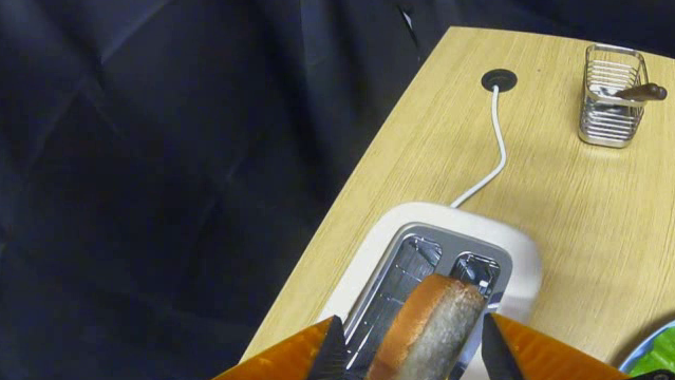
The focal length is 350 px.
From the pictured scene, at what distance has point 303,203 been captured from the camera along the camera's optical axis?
918mm

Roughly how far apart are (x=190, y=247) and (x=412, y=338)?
65.3cm

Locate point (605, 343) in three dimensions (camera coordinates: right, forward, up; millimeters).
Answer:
(253, 234, -184)

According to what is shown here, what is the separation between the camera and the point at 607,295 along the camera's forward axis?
258 millimetres

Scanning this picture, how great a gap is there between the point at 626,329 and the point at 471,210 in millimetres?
245

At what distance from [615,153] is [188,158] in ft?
2.37

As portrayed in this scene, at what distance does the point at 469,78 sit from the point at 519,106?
0.11m

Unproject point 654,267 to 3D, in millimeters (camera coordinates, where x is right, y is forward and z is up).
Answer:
(322, 240, -101)

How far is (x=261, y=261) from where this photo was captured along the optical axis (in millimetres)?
844

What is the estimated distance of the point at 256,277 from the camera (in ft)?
2.74

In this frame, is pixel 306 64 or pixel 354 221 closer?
pixel 354 221

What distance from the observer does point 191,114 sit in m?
0.63

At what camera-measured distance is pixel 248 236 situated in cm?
80.8

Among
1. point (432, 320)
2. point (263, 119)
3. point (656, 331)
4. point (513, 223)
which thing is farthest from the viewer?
point (263, 119)

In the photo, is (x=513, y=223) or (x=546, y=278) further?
(x=513, y=223)

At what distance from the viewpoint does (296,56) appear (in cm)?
76.3

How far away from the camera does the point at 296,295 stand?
45.4cm

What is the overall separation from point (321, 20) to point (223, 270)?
2.278 feet

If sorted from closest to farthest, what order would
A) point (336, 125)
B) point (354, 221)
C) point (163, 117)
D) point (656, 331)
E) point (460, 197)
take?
point (656, 331)
point (460, 197)
point (354, 221)
point (163, 117)
point (336, 125)

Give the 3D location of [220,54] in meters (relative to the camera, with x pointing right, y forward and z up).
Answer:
(-0.249, 0.623, 0.303)

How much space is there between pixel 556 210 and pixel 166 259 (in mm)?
700

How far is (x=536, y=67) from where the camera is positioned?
0.44 m
